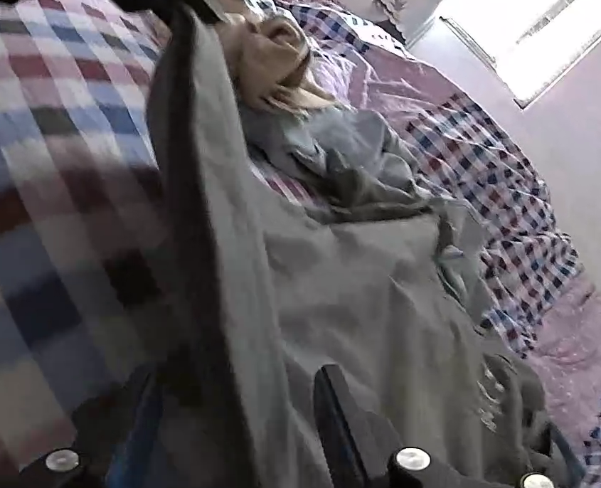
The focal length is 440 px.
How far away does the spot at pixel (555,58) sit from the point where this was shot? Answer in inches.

50.5

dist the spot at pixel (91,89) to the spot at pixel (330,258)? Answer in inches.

7.6

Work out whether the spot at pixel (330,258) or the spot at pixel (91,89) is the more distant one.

spot at pixel (330,258)

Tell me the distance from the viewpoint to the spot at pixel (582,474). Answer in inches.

19.8

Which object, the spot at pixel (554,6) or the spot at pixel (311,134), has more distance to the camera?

spot at pixel (554,6)

